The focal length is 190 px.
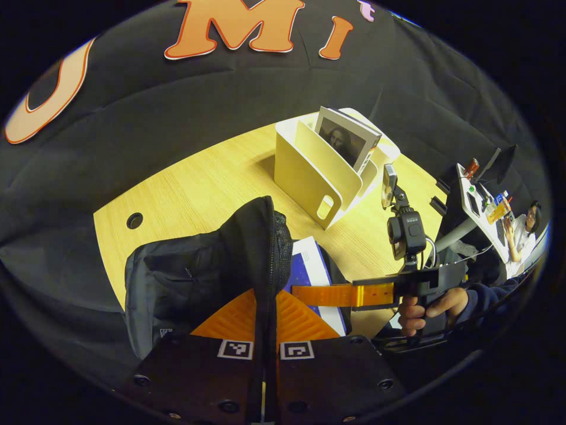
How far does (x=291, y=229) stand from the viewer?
470 mm

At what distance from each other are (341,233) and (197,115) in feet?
1.82

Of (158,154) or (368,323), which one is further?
(158,154)

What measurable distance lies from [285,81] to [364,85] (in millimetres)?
349

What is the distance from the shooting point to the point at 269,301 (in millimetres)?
107

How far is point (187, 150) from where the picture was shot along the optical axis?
52.8 centimetres

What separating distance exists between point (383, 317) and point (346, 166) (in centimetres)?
42.8

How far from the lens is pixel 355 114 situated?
1.641 feet

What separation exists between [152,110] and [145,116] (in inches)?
0.97

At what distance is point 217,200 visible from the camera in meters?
0.49

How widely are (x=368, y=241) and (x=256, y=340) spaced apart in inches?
18.73

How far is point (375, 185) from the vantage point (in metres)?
0.54

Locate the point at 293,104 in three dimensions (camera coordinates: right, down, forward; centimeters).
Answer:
(5.4, -48.0, 62.7)

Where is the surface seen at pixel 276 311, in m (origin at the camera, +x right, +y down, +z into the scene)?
(-0.003, 0.067, 0.098)

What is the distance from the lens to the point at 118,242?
1.234ft

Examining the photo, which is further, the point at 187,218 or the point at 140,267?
the point at 187,218

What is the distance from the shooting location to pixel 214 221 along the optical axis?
45.5 cm

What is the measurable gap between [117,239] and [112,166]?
241mm

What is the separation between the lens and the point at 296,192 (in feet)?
1.58

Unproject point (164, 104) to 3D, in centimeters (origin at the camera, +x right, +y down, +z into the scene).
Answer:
(-28.8, -31.4, 33.1)

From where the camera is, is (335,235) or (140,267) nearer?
(140,267)
